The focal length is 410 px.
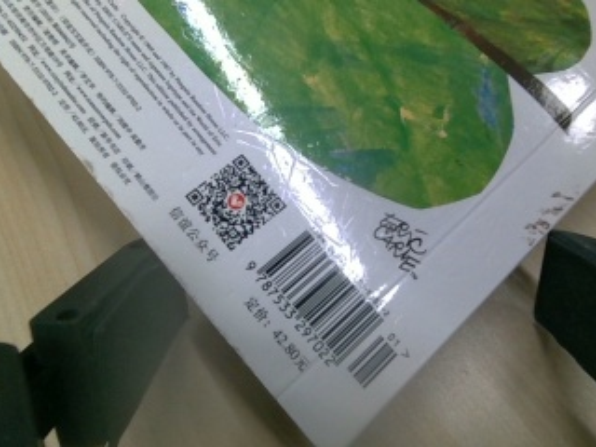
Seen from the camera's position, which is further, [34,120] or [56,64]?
[34,120]

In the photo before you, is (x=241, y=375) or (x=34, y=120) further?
(x=34, y=120)

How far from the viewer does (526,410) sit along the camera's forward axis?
8.7 cm

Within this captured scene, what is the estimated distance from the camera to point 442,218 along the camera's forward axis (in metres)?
0.087

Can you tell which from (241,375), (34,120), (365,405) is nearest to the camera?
(365,405)

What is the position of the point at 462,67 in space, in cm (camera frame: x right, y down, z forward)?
(4.0, -3.8, 9.5)

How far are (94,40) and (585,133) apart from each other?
0.381 ft

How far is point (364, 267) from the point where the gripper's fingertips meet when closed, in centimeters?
2.8

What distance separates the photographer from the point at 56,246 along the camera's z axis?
4.78 inches

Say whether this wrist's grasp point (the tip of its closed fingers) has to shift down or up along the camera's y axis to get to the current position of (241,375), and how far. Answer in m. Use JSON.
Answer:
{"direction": "down", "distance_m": 0.028}

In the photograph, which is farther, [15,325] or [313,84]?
[15,325]

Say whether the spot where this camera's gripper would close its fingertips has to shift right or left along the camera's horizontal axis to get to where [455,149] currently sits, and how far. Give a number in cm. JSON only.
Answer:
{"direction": "right", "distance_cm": 2.1}

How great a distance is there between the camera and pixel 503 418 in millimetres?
87

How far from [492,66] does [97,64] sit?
90 mm

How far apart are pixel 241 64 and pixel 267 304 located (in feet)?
0.173

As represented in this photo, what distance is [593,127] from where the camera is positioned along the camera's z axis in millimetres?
95

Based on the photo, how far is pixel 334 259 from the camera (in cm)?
8.3

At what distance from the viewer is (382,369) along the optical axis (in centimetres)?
7.9

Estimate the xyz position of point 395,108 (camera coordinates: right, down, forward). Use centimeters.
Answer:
(2.3, -2.6, 9.1)

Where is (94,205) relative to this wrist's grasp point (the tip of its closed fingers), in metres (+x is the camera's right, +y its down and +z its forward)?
(-0.077, -0.014, 0.014)

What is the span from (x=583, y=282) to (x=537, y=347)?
0.113 feet

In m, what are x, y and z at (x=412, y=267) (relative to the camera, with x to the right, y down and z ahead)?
(0.024, 0.009, 0.084)

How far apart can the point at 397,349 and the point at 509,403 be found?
33mm

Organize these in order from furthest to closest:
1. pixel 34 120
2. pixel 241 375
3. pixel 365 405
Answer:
pixel 34 120
pixel 241 375
pixel 365 405

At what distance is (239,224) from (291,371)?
0.031 metres

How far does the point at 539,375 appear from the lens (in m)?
0.090

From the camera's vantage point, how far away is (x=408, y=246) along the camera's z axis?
85mm
